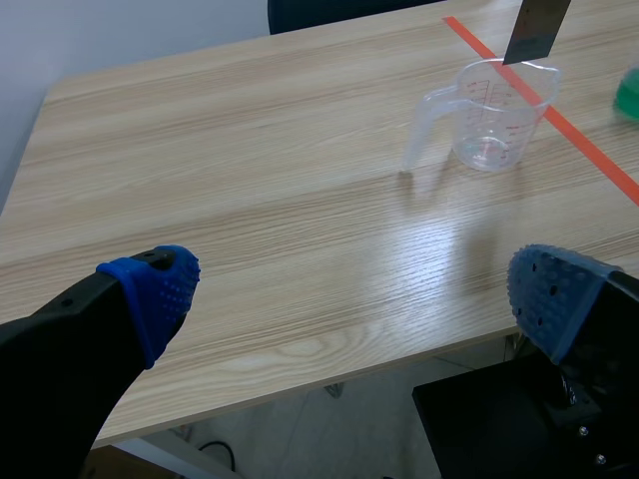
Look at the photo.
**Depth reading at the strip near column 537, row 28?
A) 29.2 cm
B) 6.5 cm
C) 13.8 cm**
A)

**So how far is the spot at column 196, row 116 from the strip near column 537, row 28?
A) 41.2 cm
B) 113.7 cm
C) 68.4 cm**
A)

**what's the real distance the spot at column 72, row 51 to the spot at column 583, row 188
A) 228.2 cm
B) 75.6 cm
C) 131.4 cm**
B)

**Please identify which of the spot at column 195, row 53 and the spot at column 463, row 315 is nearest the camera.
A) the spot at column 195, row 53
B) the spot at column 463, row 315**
B)

